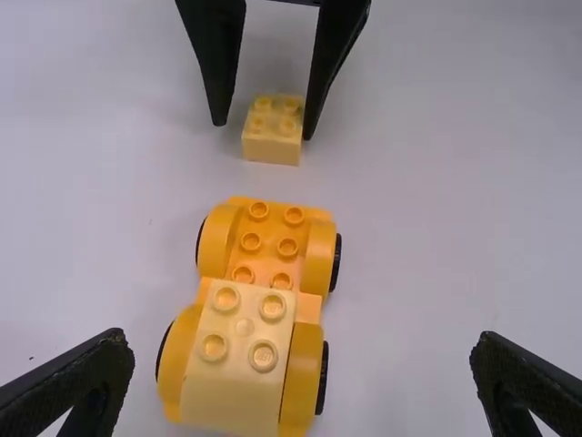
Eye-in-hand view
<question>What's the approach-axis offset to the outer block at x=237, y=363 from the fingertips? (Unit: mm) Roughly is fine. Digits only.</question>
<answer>12</answer>
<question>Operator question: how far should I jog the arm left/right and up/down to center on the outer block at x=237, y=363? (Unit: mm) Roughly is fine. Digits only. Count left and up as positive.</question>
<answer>[20, -18]</answer>
